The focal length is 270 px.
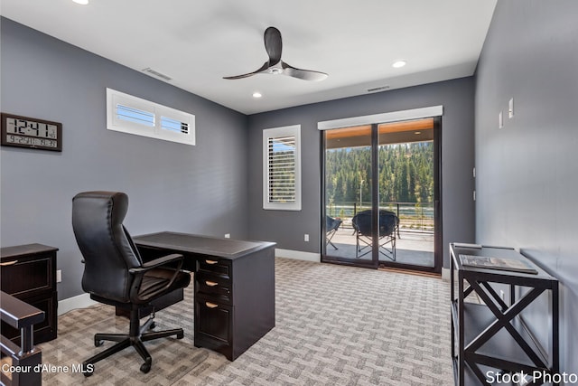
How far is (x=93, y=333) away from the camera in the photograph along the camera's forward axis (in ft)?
7.81

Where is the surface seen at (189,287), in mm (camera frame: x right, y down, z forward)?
(-1296, 1231, 3490)

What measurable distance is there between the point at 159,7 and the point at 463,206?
4.23m

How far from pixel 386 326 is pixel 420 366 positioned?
0.58 m

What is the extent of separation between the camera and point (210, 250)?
2.16 metres

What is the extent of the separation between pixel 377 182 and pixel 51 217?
4184 millimetres

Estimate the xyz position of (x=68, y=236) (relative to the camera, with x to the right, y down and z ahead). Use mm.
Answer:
(-2322, 456, 2826)

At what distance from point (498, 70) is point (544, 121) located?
3.94 ft

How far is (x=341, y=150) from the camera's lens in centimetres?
470

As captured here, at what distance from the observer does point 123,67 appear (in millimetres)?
3318

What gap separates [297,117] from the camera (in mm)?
5027

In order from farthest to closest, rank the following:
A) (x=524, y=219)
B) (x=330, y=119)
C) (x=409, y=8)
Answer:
(x=330, y=119) > (x=409, y=8) > (x=524, y=219)

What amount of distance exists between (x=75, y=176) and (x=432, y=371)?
3703mm

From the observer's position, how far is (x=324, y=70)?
3525mm

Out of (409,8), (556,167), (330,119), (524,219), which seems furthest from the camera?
(330,119)

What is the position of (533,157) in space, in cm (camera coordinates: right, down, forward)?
(131, -19, 144)

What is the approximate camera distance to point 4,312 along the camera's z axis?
762mm

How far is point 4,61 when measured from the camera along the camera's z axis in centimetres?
240

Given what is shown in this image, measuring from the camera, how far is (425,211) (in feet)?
13.4

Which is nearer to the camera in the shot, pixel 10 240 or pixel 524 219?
pixel 524 219

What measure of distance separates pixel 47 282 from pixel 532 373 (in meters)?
3.30

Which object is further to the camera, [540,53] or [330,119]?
[330,119]
